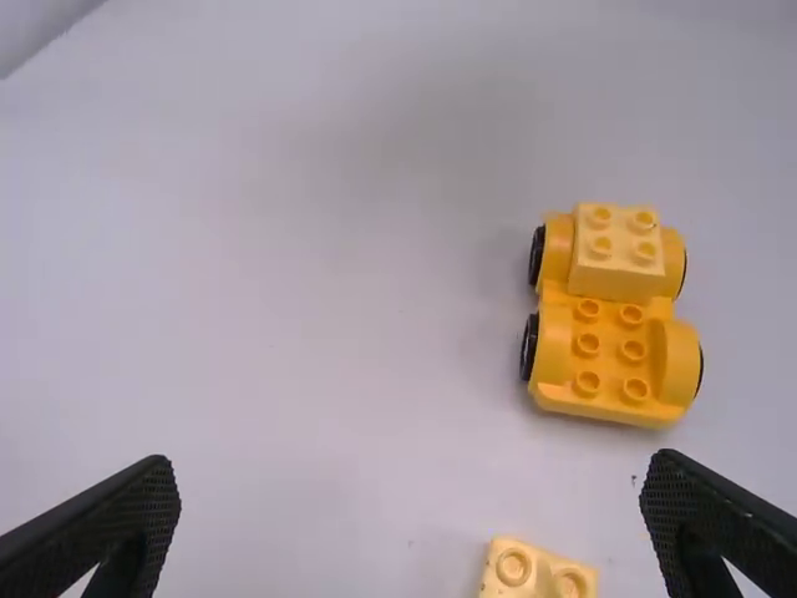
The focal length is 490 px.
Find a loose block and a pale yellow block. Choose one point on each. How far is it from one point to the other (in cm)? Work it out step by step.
Loose block: pixel (536, 574), depth ≈ 14.0 cm
Pale yellow block: pixel (617, 256), depth ≈ 18.3 cm
Offset across the image ≈ 10.5 cm
Depth offset = 18.3 - 14.0 = 4.3 cm
Total distance = √(offset across the image² + depth offset²) = √(10.5² + 4.3²) = 11.3 cm
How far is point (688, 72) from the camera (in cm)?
32.2
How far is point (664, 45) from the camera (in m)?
0.342
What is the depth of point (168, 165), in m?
0.290
